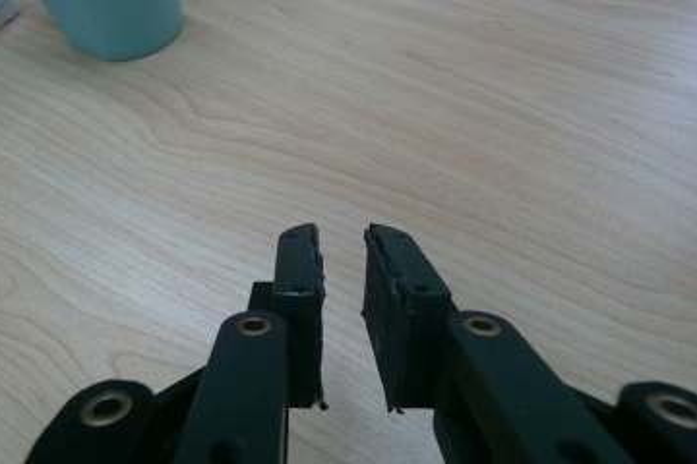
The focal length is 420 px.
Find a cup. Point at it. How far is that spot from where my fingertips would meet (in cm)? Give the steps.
Where the fingertips would meet: pixel (338, 256), depth ≈ 11.2 cm
Cup: pixel (119, 29), depth ≈ 23.1 cm
Ahead = object depth - fingertip depth = 23.1 - 11.2 = 11.9 cm
Right of the fingertips ≈ -11.2 cm
Down from the fingertips ≈ -11.8 cm
Straight-line distance = sqrt(ahead^2 + right^2 + down^2) = sqrt(11.9^2 + (-11.2)^2 + (-11.8)^2) = 20.2 cm
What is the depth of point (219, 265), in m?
0.17
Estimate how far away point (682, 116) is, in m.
0.22
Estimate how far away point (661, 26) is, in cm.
26.4
